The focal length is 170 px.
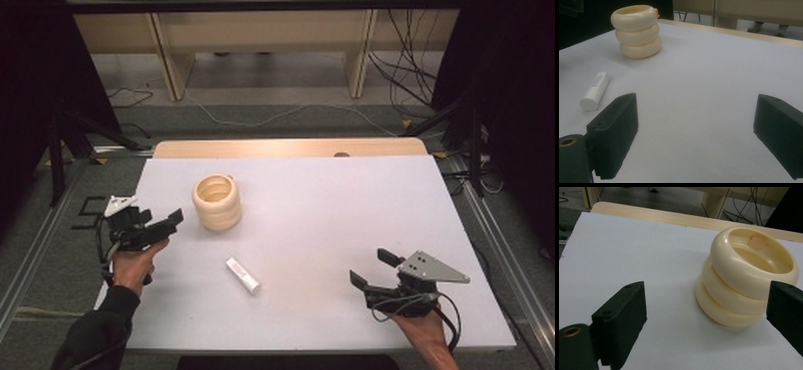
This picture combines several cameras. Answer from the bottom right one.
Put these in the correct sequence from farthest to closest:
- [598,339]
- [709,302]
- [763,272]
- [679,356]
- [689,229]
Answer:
[689,229]
[709,302]
[679,356]
[763,272]
[598,339]

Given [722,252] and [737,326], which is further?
[737,326]

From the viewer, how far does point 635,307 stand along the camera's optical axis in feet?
0.275

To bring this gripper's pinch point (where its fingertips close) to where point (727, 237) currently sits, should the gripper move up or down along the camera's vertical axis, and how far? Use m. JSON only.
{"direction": "up", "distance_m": 0.056}

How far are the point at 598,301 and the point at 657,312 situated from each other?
77 mm

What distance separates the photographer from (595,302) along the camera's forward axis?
223 mm

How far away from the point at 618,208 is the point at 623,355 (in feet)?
1.711

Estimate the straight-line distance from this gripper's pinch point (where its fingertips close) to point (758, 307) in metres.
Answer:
0.107

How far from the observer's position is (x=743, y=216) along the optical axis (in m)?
2.033

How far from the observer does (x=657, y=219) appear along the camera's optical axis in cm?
48.9

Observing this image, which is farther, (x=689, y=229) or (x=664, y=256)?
(x=689, y=229)

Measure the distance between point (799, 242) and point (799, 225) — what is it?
0.834 meters

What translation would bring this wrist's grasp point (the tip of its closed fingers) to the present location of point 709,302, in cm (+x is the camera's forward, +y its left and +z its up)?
(10.6, -2.0, -2.5)

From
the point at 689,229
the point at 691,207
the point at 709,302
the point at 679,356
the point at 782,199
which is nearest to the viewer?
the point at 679,356

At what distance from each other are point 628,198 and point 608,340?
206.3 centimetres

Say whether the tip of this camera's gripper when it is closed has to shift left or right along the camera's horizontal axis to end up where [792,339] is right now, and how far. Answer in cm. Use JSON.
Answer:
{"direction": "right", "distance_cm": 3.7}

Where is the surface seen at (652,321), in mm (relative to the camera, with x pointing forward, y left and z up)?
(218, 37, -56)

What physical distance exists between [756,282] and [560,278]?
255 millimetres

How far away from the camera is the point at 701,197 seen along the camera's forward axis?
228.3 cm

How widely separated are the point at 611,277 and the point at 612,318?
205 millimetres

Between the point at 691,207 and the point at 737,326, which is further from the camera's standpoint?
the point at 691,207

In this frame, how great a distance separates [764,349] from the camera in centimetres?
22.0

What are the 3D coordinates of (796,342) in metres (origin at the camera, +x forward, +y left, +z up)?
(0.076, -0.057, -0.031)

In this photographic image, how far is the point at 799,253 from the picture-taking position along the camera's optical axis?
43.0 cm

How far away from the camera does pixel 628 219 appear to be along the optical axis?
37.0 centimetres

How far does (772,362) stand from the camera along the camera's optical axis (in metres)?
0.210

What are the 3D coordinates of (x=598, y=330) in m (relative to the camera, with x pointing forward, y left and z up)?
(0.067, 0.032, -0.020)
